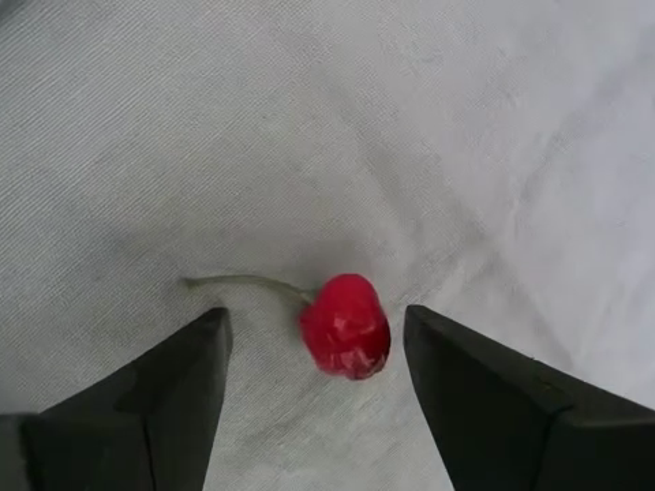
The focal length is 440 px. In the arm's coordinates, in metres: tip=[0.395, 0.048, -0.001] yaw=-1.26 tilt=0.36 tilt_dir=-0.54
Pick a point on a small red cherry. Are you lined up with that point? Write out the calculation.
Small red cherry: pixel (345, 325)
Going straight down, the gripper lands at: (312, 327)
Error right in the picture: about 0.001 m
Error up in the picture: about 0.004 m
Picture right, in the arm's axes = (cos(yaw), sin(yaw)) = (cos(-1.26), sin(-1.26)) = (0.306, -0.952)
Picture up, in the arm's axes = (-sin(yaw), cos(yaw)) = (0.952, 0.306)
Move = error right * picture right + error up * picture up = 0.001 * (0.306, -0.952) + 0.004 * (0.952, 0.306) = (0.004, 0.000) m
Target = tip + move = (0.395, 0.048) + (0.004, 0.000) = (0.399, 0.048) m
Length of the move = sqrt(0.004^2 + 0.000^2) = 0.004 m
Lined up (within 0.02 m)? 0.004 < 0.02, so yes
